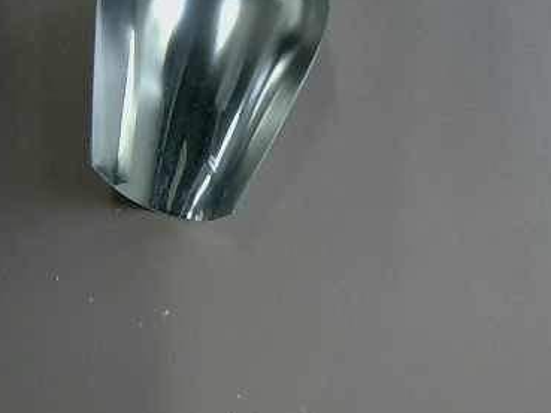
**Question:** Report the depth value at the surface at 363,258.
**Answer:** ~0.335 m

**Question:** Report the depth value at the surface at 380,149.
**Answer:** ~0.336 m

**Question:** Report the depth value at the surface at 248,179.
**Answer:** ~0.317 m

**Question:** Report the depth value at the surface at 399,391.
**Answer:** ~0.333 m

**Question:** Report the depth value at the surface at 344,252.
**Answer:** ~0.336 m

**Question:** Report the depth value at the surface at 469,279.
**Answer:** ~0.333 m

